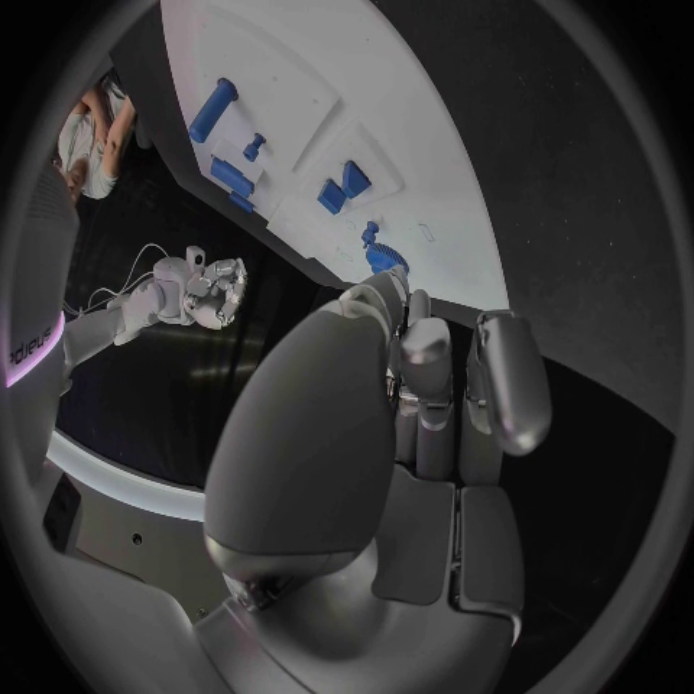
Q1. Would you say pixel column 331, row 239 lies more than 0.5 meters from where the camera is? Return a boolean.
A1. false

